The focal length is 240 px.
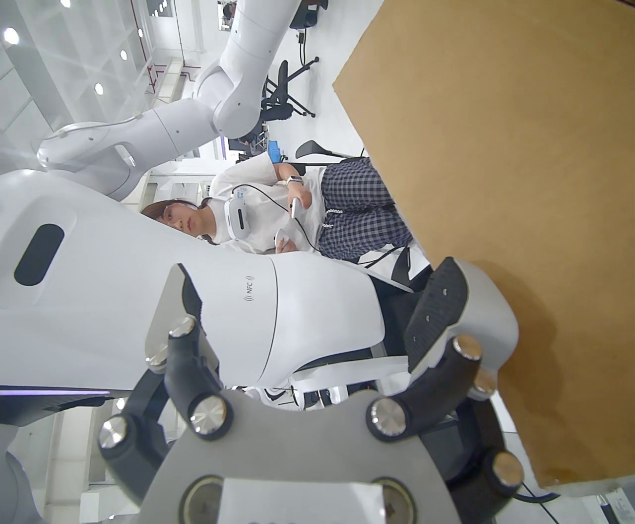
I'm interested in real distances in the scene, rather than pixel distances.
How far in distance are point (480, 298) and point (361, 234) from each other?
807 millimetres

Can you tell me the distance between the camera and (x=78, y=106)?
3.852 meters

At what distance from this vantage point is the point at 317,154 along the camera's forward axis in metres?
0.992

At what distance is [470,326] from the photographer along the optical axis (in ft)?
0.235

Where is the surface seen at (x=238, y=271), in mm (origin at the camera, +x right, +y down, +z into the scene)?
(-102, 28, 345)

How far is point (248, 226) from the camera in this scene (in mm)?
974

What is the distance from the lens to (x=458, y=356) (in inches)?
2.65

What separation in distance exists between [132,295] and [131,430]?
24.5 cm

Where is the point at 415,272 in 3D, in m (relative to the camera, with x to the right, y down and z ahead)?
(0.375, 0.069, 0.826)

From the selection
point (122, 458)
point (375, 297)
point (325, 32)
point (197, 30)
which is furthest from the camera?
point (197, 30)

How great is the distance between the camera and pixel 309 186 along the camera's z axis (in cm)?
94.9

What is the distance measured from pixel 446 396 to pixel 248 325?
0.939 feet

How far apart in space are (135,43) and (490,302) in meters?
7.365

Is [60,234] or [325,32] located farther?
[325,32]

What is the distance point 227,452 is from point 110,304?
26.8 cm

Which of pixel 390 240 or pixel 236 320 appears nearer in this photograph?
pixel 236 320

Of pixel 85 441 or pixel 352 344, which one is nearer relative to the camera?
pixel 352 344

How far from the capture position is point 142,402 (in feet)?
0.229

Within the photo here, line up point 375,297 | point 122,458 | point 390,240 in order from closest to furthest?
point 122,458
point 375,297
point 390,240

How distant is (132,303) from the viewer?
0.841 ft

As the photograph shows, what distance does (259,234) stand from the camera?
990mm

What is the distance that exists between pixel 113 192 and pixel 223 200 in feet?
1.784

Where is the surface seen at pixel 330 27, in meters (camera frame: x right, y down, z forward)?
(0.207, -2.129, 2.111)
